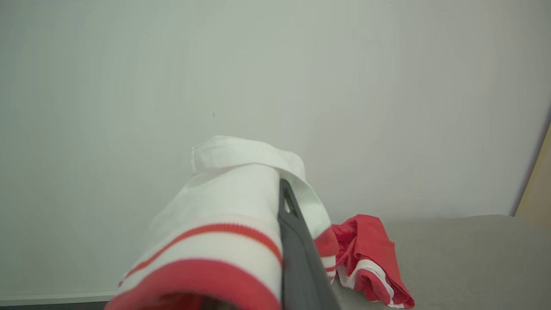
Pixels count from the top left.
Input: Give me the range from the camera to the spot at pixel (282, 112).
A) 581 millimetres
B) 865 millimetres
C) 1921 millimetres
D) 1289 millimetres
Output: A)
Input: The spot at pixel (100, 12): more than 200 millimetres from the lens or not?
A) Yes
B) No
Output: A)
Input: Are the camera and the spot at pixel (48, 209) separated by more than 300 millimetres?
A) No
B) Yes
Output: B)
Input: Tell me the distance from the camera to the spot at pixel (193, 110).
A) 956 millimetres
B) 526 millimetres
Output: B)
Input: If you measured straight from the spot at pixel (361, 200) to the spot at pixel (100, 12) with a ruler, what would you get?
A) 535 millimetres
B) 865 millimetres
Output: B)
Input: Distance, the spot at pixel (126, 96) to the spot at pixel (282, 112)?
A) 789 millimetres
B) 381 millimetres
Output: B)
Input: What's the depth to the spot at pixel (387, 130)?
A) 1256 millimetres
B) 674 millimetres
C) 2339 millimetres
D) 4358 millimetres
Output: B)
